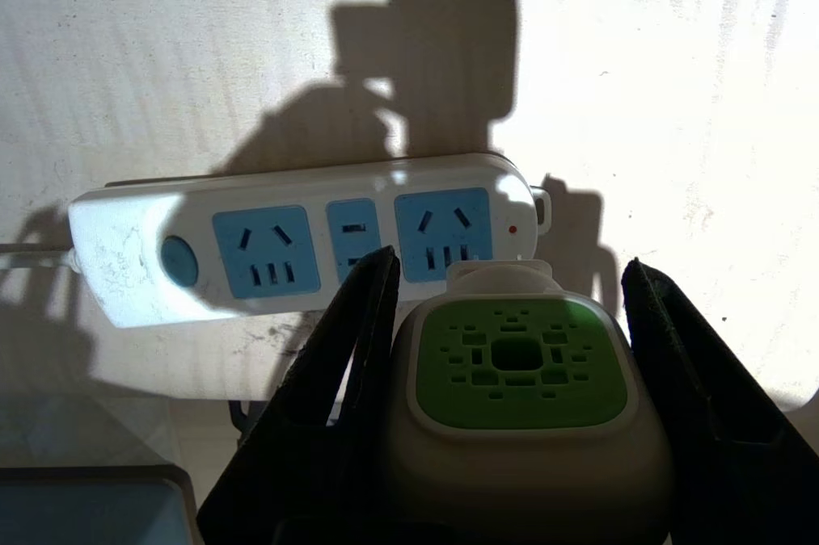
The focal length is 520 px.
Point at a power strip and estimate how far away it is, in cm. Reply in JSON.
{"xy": [201, 249], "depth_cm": 21.5}
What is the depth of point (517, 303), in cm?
10.6
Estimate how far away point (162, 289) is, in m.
0.221
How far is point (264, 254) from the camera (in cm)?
21.7
